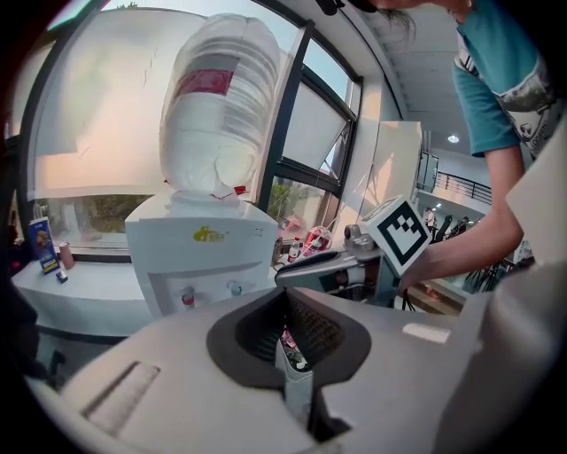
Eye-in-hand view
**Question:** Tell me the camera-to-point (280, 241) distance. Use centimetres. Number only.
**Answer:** 99.9

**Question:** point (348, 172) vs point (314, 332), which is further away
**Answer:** point (348, 172)

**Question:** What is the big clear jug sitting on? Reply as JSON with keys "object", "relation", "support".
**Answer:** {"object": "big clear jug", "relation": "on", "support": "white water dispenser"}

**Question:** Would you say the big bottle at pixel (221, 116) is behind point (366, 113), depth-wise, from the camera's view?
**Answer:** no

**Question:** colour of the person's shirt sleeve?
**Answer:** teal blue

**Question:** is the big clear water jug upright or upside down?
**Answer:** upside down

